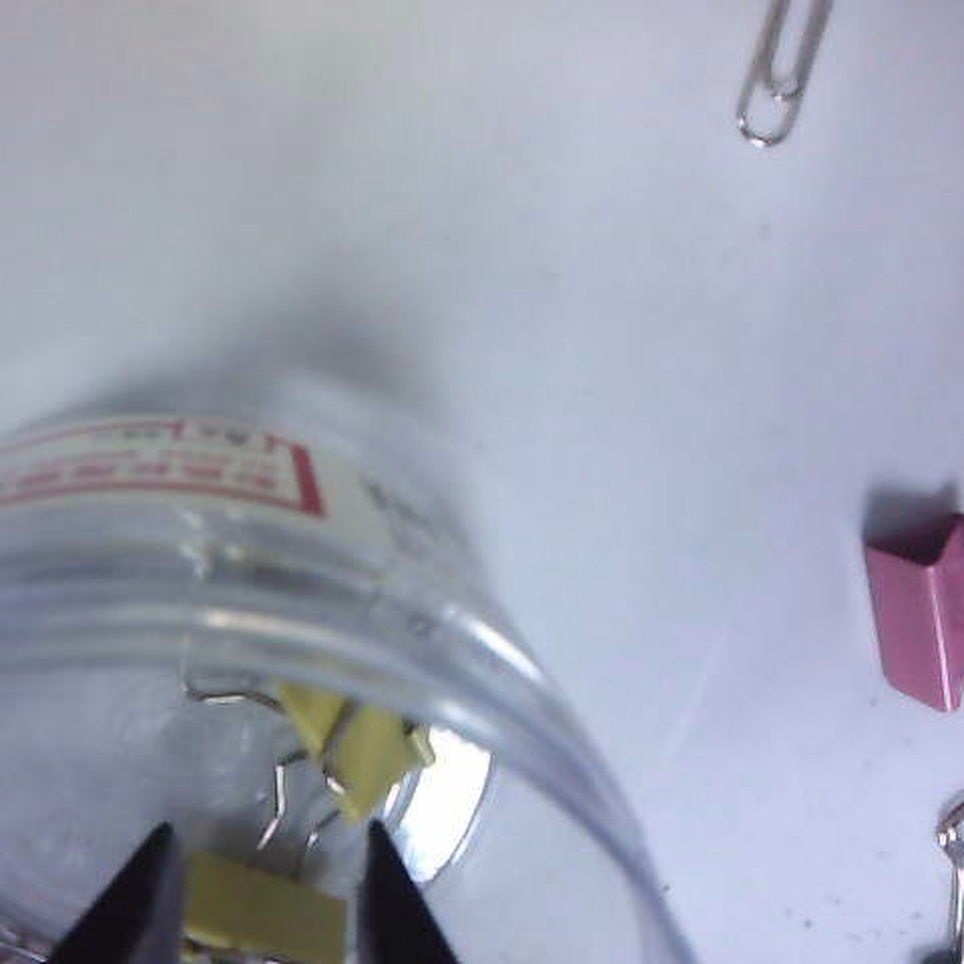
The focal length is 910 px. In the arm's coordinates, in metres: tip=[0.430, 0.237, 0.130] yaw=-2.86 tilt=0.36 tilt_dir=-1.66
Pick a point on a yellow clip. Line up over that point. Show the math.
Yellow clip: at (244, 912)
Going straight down, the gripper lands at: (273, 703)
Gap right in the image ≈ -0.004 m
Gap up in the image ≈ -0.033 m
Image right, in the arm's axes = (cos(yaw), sin(yaw)) = (cos(-2.86), sin(-2.86)) = (-0.961, -0.278)
Image up, in the arm's axes = (-sin(yaw), cos(yaw)) = (0.278, -0.961)
Move = gap right * image right + gap up * image up = -0.004 * (-0.961, -0.278) + (-0.033) * (0.278, -0.961) = (-0.005, 0.033) m
Target = tip + move = (0.430, 0.237) + (-0.005, 0.033) = (0.425, 0.270) m
Length of the move = sqrt((-0.005)^2 + 0.033^2) = 0.033 m
Lined up before the move (within 0.02 m)? 0.033 >= 0.02, so no
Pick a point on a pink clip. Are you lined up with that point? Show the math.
Pink clip: at (930, 581)
Going straight down, the gripper lands at: (273, 703)
Gap right in the image ≈ 0.095 m
Gap up in the image ≈ 0.015 m
Image right, in the arm's axes = (cos(yaw), sin(yaw)) = (cos(-2.86), sin(-2.86)) = (-0.961, -0.278)
Image up, in the arm's axes = (-sin(yaw), cos(yaw)) = (0.278, -0.961)
Move = gap right * image right + gap up * image up = 0.095 * (-0.961, -0.278) + 0.015 * (0.278, -0.961) = (-0.087, -0.041) m
Target = tip + move = (0.430, 0.237) + (-0.087, -0.041) = (0.343, 0.196) m
Length of the move = sqrt((-0.087)^2 + (-0.041)^2) = 0.096 m
Lined up (within 0.02 m)? 0.096 >= 0.02, so no
